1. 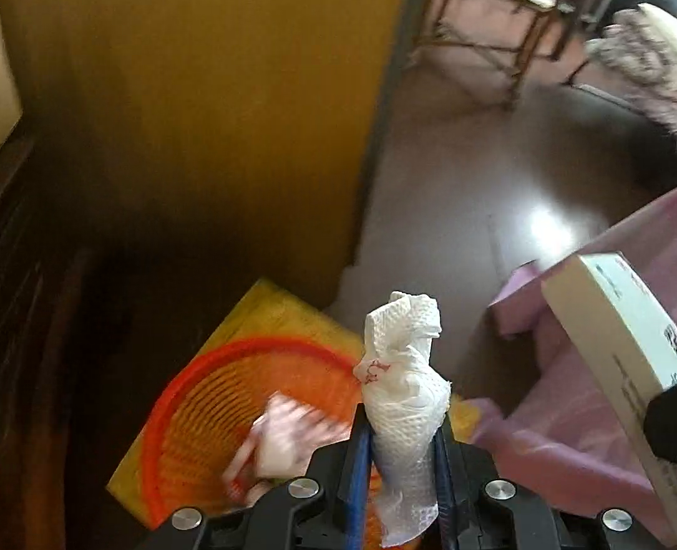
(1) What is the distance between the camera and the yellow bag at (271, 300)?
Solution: 52.6 cm
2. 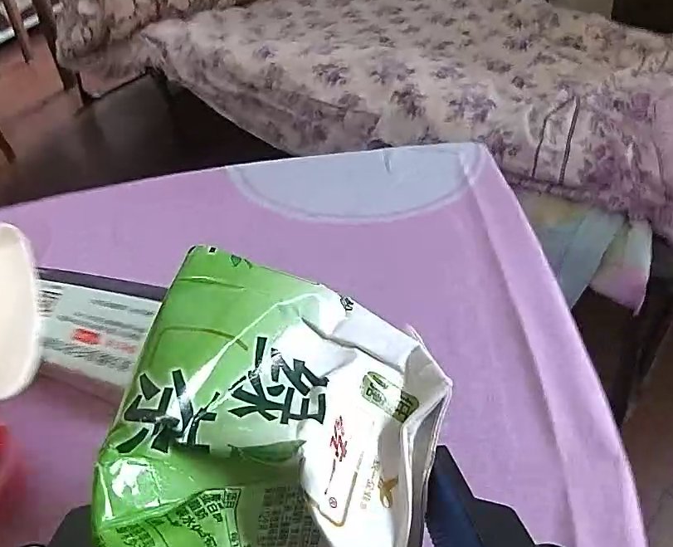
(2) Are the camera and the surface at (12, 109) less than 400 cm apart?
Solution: yes
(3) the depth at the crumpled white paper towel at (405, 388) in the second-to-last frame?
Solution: 11.0 cm
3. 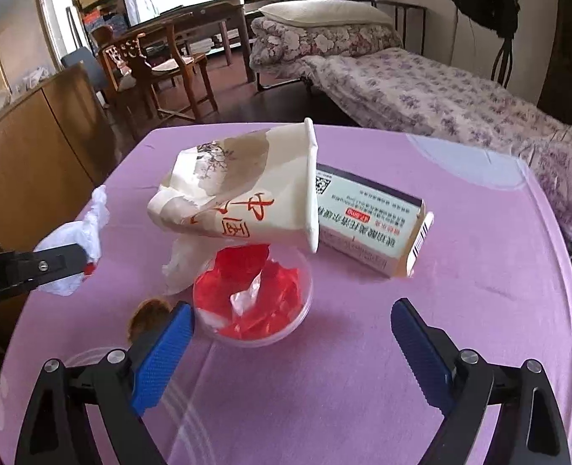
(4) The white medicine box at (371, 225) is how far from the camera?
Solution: 13.7 cm
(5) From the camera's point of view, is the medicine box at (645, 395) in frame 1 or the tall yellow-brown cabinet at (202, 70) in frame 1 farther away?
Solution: the tall yellow-brown cabinet
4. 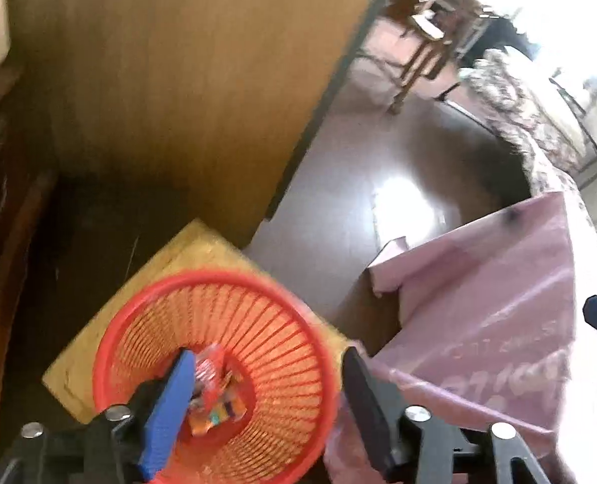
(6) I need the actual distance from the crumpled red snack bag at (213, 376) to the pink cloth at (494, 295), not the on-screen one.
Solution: 42.1 cm
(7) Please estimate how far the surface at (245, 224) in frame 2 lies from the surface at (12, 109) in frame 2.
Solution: 208.1 cm
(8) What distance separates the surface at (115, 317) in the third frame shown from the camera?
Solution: 14.1 cm
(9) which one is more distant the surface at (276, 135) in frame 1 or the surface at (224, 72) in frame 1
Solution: the surface at (276, 135) in frame 1
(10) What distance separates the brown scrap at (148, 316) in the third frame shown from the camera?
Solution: 12.5 cm
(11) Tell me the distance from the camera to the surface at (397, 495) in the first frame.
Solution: 10.2 cm
